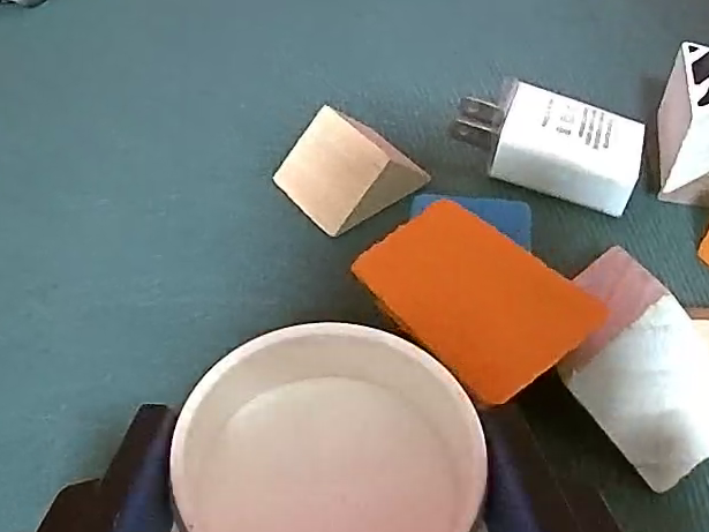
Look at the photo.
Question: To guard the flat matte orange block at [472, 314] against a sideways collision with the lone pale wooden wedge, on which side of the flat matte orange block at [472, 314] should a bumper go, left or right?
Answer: Left

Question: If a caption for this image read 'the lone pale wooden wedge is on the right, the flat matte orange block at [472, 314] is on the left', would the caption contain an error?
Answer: Yes

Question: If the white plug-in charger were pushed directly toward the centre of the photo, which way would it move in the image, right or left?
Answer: Left

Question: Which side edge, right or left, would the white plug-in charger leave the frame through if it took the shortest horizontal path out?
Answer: Right

